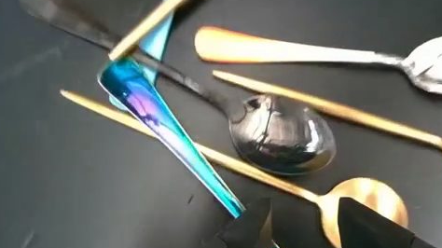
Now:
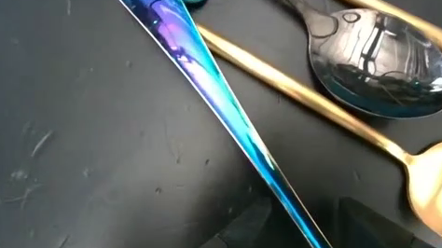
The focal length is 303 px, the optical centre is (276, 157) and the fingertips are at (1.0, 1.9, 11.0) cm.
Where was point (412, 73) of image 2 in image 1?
[295, 141]
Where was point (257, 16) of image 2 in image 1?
[189, 111]
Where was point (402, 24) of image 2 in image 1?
[284, 106]
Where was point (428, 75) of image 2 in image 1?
[305, 141]
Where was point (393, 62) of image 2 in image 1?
[282, 135]
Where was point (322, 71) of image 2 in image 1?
[241, 148]
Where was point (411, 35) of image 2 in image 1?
[293, 114]
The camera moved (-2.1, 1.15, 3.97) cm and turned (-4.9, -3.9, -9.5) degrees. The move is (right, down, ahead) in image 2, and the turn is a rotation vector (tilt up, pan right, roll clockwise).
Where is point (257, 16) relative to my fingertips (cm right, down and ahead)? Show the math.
Match in image 1: (189, 111)
Lens distortion: small
With the camera's turn undone = (189, 111) rotated by (4.9, 3.9, 9.5) degrees = (220, 73)
Parallax in y = 73 − 16 = 57 px
Pixels from centre = 73 − 157 = -84 px
Depth = (focal length × move down − pixels from centre × move ahead) / parallax = (303 × 1.15 − (-84) × 3.97) / 57 = (348.45 − (-333.48)) / 57 = 681.93 / 57 = 12.0 cm
Right of the camera = (x − centre x) × depth / focal length = (257 − 276) × 12.0 / 303 = -0.8 cm
Down from the camera = (y − centre y) × depth / focal length = (16 − 157) × 12.0 / 303 = -5.6 cm
Offset = (right, down, depth) − fingertips = (-0.8, -5.6, 12.0) − (1.0, 1.9, 11.0) = (-1.8, -7.5, 1.0) cm
Would closing now pinch that exact spot? no
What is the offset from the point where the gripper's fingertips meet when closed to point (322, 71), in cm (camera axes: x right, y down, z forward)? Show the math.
Match in image 1: (241, 148)
Lens distortion: small
With the camera's turn undone = (241, 148) rotated by (4.9, 3.9, 9.5) degrees = (266, 118)
Parallax in x = 266 − 322 = -56 px
Pixels from centre = 266 − 276 = -10 px
Depth = (focal length × move right − pixels from centre × move ahead) / parallax = (303 × (-2.1) − (-10) × 3.97) / (-56) = (-636.3 − (-39.7)) / (-56) = -596.6 / (-56) = 10.7 cm
Right of the camera = (x − centre x) × depth / focal length = (322 − 276) × 10.7 / 303 = 1.6 cm
Down from the camera = (y − centre y) × depth / focal length = (71 − 157) × 10.7 / 303 = -3.0 cm
Offset = (right, down, depth) − fingertips = (1.6, -3.0, 10.7) − (1.0, 1.9, 11.0) = (0.6, -4.9, -0.3) cm
Would closing now pinch that exact spot? no
